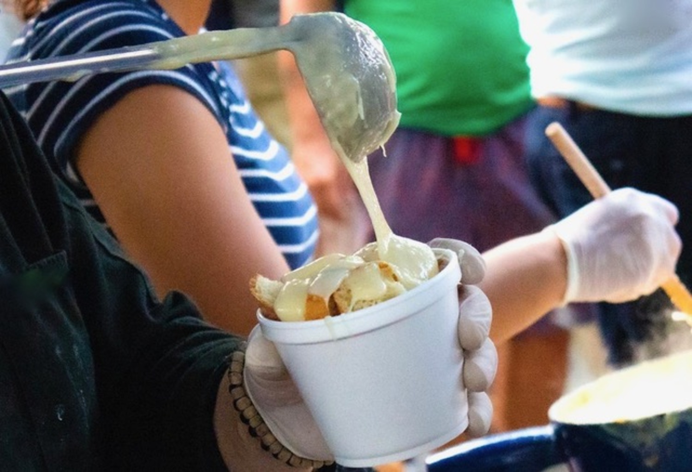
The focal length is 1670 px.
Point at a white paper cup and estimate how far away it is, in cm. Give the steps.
Location: (383, 372)
Endpoints: (312, 411), (455, 332)
Size in the image = √((455 - 312)² + (411 - 332)²) = 163 px
Physical size ≈ 8.6 cm
Distance from the camera = focal length × physical size / size in the image = 1670 × 8.6 / 163 = 88.1 cm
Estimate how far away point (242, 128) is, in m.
1.209
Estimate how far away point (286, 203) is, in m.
1.217
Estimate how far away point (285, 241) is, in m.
1.212
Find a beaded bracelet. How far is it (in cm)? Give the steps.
Location: (257, 418)
Endpoints: (228, 358), (294, 466)
Size in the image = √((294 - 228)² + (466 - 358)²) = 127 px
Physical size ≈ 7.3 cm
Distance from the camera = focal length × physical size / size in the image = 1670 × 7.3 / 127 = 96.0 cm
